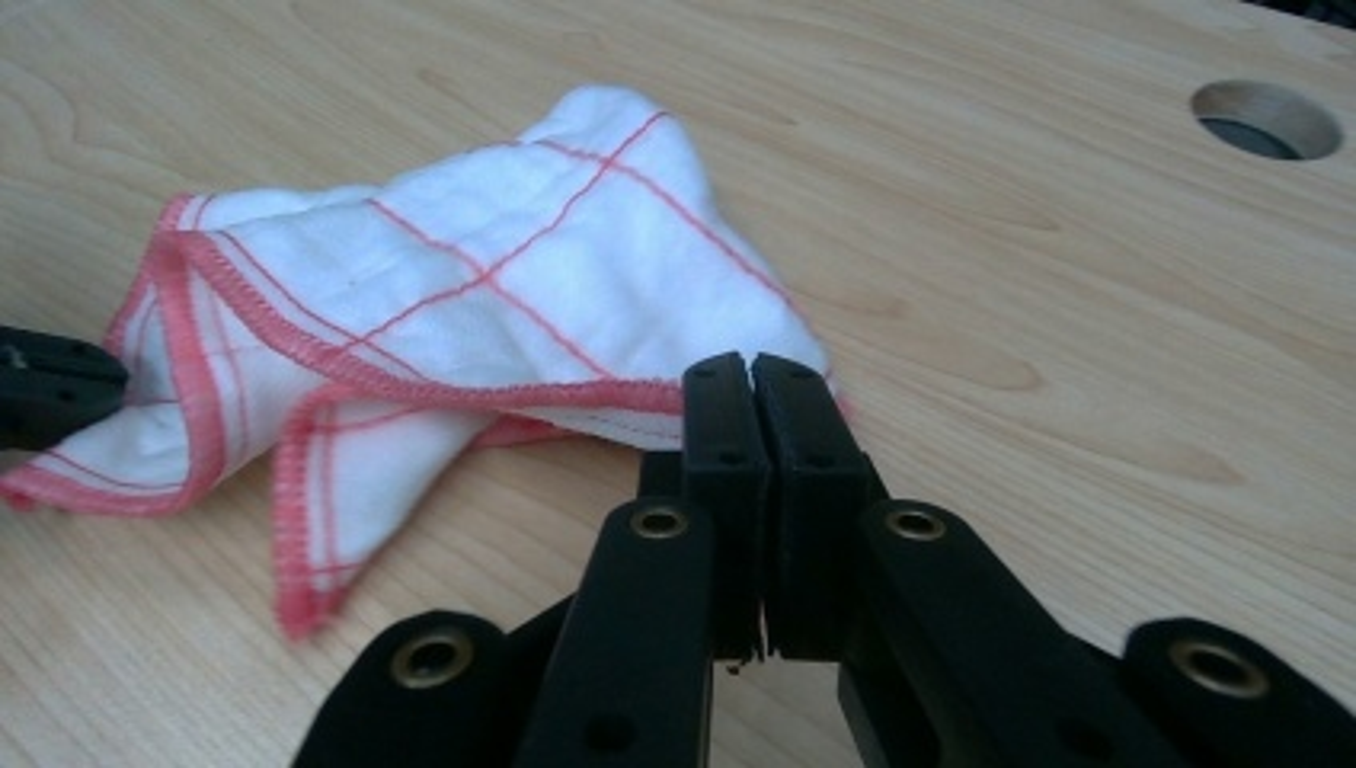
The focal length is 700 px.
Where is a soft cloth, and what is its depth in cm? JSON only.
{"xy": [481, 302], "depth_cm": 17.1}
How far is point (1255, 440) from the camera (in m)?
0.179
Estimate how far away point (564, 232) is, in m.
0.186
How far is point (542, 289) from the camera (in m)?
0.177
